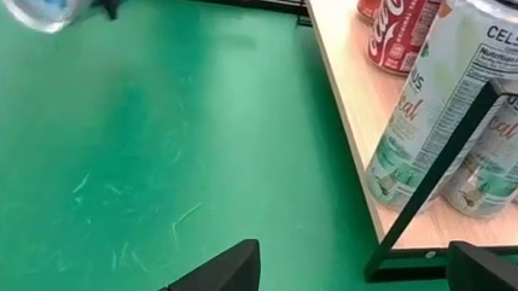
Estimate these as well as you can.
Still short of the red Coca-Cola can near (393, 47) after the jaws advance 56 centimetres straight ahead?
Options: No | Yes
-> No
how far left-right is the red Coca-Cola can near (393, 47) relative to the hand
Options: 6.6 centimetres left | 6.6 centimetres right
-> 6.6 centimetres right
